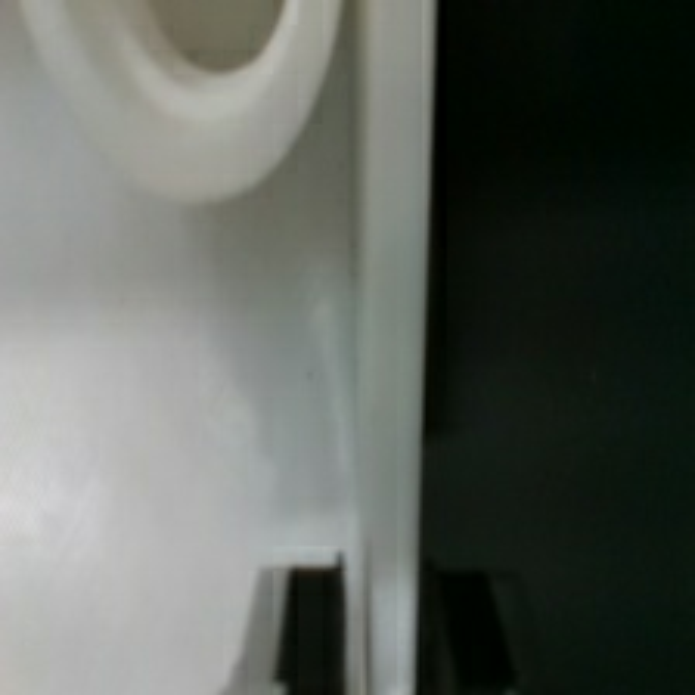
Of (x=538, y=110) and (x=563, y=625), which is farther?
(x=563, y=625)

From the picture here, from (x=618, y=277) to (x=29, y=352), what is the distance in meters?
0.109

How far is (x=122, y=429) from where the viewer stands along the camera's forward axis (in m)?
0.093

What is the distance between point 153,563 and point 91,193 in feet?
0.142

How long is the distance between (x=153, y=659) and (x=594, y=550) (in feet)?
0.318

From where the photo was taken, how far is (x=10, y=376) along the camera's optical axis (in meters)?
0.088

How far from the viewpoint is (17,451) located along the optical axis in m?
0.092

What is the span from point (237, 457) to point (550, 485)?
0.213 feet

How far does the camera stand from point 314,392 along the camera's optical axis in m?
0.094

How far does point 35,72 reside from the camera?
77mm

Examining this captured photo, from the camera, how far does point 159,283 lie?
0.087m

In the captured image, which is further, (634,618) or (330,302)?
(634,618)

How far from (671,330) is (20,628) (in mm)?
136

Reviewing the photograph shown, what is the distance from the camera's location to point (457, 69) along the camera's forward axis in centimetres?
8.3

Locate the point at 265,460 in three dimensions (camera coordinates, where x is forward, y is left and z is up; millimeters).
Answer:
(96, 17, -13)

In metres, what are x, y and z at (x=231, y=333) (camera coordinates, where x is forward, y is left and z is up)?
(0.090, 0.022, 0.001)

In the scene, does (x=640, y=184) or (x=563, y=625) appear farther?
(x=563, y=625)

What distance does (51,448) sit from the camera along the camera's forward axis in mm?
92

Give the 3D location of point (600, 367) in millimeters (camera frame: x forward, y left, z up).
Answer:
(98, -49, -3)

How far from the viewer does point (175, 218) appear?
0.084m

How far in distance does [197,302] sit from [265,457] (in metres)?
0.022
